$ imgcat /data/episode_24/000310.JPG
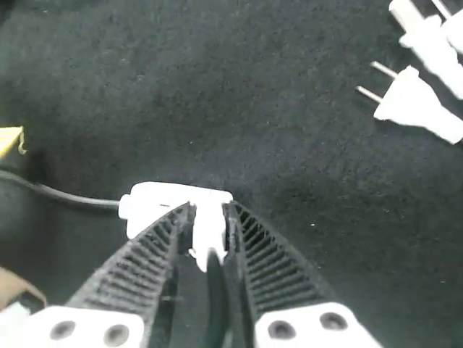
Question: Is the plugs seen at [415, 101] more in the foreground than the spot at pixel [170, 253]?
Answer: Nope.

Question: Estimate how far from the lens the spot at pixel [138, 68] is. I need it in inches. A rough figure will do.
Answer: 7

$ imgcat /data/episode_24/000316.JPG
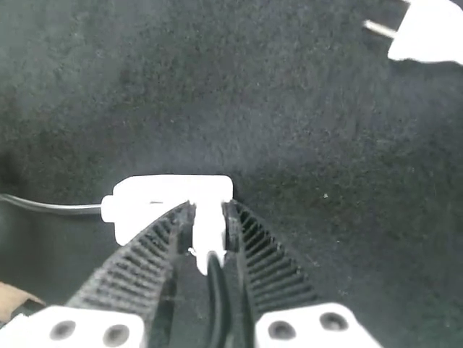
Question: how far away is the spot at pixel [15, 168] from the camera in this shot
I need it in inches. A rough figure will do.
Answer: 6

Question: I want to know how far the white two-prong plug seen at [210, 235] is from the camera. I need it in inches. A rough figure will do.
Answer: 5

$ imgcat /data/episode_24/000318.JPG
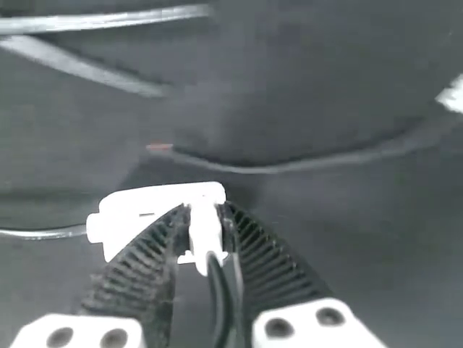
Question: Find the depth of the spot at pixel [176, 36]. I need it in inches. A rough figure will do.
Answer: 5

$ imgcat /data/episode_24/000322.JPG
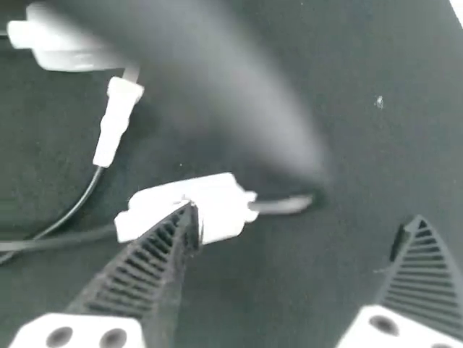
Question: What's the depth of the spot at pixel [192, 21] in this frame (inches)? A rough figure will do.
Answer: 7

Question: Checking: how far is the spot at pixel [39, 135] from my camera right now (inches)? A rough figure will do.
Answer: 6

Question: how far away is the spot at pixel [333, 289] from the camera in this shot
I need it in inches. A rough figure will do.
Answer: 8

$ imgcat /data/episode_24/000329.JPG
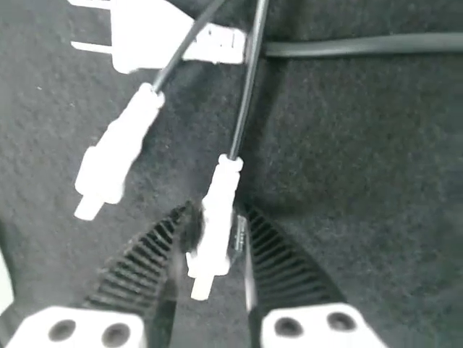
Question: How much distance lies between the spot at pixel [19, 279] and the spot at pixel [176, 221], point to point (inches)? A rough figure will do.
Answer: 4

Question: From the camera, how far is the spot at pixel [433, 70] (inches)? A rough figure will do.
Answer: 4

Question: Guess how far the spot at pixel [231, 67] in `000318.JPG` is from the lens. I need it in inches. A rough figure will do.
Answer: 5

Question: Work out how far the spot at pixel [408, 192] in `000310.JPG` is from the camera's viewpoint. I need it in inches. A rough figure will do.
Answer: 6

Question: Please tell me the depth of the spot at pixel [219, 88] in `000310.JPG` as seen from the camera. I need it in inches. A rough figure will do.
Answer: 6

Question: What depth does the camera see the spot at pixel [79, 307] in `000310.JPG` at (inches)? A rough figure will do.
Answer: 3

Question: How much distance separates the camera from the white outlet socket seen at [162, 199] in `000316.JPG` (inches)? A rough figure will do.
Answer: 5

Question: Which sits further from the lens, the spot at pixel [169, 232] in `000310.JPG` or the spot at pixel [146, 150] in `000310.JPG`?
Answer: spot at pixel [146, 150] in `000310.JPG`

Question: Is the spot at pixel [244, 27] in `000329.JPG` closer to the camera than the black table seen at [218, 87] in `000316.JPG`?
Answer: Yep.

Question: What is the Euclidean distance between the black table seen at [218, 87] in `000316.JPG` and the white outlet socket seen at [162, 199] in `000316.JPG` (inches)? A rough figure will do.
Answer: 2

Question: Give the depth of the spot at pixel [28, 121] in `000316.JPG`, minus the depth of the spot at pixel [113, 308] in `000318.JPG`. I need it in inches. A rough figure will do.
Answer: 3

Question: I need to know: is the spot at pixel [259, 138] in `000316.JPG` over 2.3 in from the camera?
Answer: Yep.

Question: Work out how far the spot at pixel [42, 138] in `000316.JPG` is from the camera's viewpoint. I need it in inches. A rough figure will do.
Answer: 6

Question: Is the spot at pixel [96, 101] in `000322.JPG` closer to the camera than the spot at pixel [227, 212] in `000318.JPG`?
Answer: Nope.

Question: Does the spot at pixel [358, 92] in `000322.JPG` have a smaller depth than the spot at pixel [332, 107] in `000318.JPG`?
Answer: Nope.

